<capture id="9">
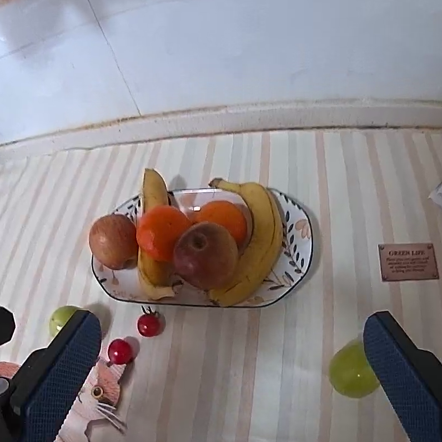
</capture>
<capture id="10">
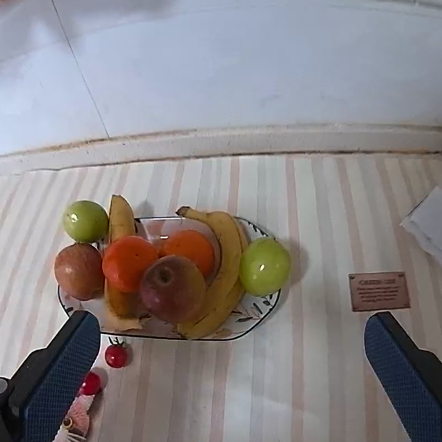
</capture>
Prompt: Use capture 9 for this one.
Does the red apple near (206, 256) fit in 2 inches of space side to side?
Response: No.

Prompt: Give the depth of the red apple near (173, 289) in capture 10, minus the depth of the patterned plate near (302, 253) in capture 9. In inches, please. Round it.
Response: -3 inches.

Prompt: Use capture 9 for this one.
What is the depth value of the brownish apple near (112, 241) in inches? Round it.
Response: 15 inches.

